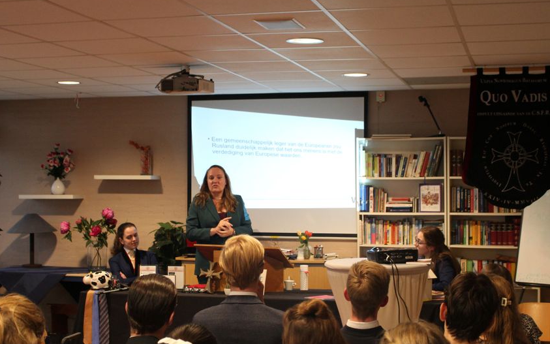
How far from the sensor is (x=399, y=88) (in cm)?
772

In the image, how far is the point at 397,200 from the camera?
25.3ft

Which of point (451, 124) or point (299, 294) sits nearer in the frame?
point (299, 294)

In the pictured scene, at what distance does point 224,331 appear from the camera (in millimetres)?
3042

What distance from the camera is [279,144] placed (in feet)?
27.2

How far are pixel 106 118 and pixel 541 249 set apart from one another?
5271mm

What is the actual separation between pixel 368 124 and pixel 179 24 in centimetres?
384

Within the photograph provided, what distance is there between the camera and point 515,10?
162 inches

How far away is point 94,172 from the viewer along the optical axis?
8.90m

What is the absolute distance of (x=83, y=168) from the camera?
8927 mm

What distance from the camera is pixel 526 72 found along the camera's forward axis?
5993 millimetres

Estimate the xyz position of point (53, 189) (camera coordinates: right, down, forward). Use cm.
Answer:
(-271, 22, 874)

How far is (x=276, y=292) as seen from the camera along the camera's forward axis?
4.87 metres

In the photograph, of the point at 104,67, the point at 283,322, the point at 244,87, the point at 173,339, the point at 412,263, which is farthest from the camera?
the point at 244,87

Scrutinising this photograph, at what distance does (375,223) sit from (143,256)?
8.61ft

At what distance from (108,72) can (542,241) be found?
438 centimetres

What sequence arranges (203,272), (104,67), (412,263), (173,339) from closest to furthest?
(173,339), (412,263), (203,272), (104,67)

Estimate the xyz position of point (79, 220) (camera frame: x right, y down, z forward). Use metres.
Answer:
(-2.45, 0.61, 8.94)

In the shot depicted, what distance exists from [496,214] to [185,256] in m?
3.41

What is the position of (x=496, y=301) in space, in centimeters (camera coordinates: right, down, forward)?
(85, 50, 273)

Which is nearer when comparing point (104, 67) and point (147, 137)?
point (104, 67)

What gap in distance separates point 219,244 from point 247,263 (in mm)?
2540
